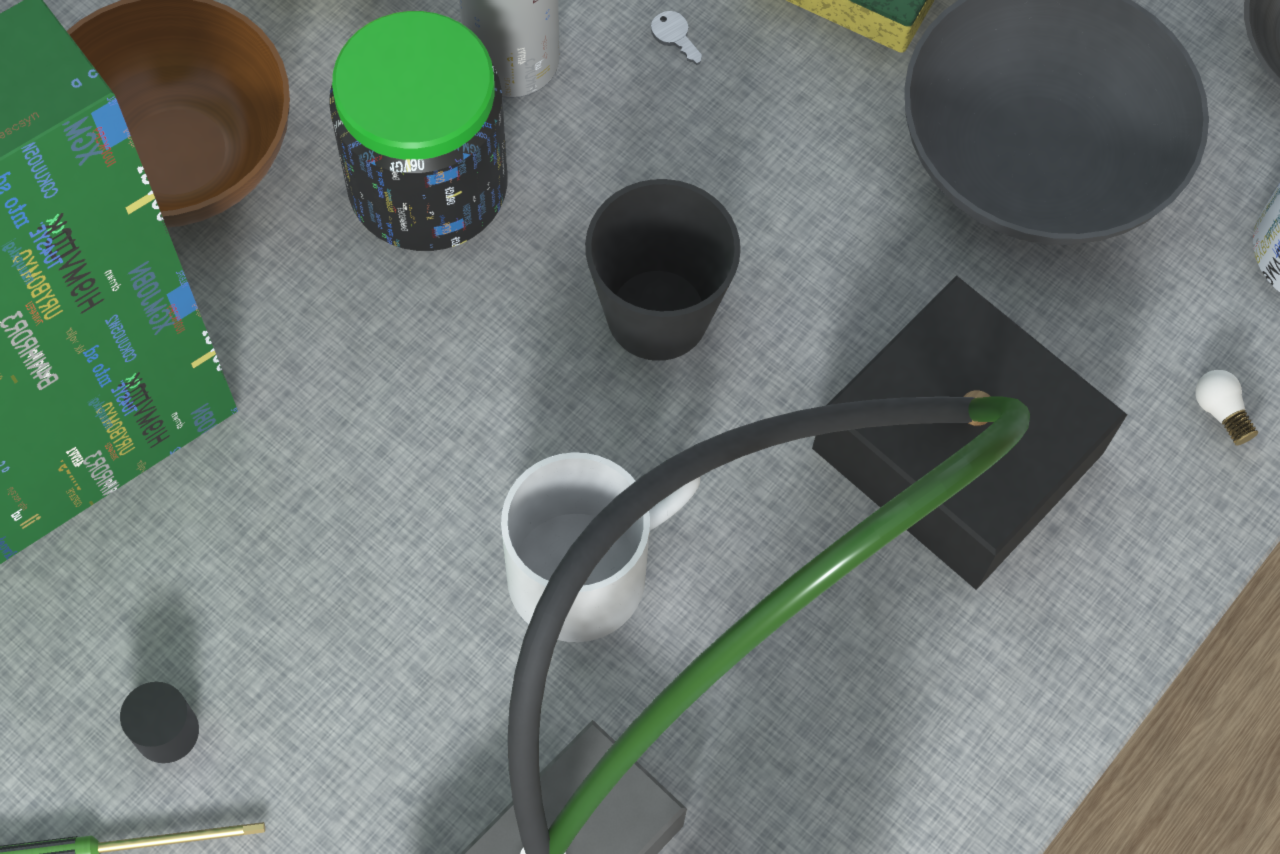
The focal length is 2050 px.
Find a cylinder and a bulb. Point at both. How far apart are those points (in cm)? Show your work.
Cylinder: pixel (159, 722), depth ≈ 96.5 cm
Bulb: pixel (1225, 404), depth ≈ 105.9 cm
Offset in the image plane ≈ 55.1 cm
Depth offset = 105.9 − 96.5 = 9.4 cm
Straight-line distance = √(offset in the image plane² + depth offset²) = √(55.1² + 9.4²) = 55.9 cm
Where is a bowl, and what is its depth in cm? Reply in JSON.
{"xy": [191, 98], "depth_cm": 113.0}
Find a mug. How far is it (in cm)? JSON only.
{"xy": [555, 524], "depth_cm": 104.0}
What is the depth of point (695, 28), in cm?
116.3
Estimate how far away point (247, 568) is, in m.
1.03
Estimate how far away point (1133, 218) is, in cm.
109.0
